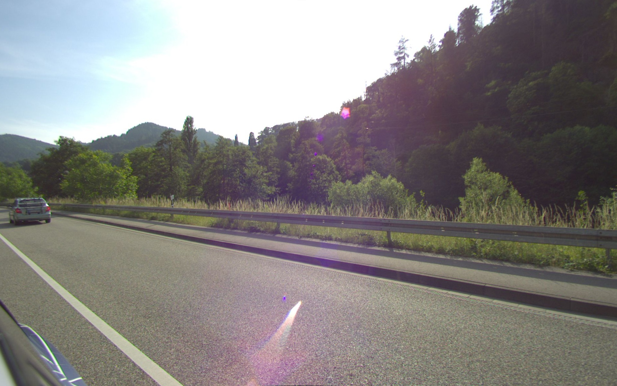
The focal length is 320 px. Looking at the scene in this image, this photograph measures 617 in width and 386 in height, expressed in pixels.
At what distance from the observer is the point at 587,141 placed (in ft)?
160

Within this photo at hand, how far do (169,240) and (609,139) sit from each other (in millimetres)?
64515

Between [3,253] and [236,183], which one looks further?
[236,183]

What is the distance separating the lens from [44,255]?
8.41 m

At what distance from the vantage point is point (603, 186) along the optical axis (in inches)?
1911

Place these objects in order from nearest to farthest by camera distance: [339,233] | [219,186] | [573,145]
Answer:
[339,233] < [219,186] < [573,145]

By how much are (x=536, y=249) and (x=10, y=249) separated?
13.4 meters

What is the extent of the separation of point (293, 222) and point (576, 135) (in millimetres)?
59655

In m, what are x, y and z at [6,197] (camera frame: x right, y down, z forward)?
(-47.91, 0.79, 51.74)

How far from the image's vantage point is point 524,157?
55.6 m

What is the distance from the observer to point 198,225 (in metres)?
13.8

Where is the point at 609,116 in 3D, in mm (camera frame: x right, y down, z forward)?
(58319, -13981, 61211)

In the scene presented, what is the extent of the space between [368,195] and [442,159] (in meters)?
49.9

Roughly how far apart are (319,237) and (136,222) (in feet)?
39.2

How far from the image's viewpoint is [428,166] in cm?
6885

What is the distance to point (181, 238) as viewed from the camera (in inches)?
433

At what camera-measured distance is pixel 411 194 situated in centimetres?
2425

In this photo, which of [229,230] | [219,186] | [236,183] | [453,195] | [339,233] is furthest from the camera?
[453,195]

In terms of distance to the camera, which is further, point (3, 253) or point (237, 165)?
point (237, 165)

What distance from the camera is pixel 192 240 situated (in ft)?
34.7

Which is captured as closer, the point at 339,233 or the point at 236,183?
the point at 339,233

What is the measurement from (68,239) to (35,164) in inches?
1640

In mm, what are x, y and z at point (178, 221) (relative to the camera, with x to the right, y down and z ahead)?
(-5929, 1343, 15204)
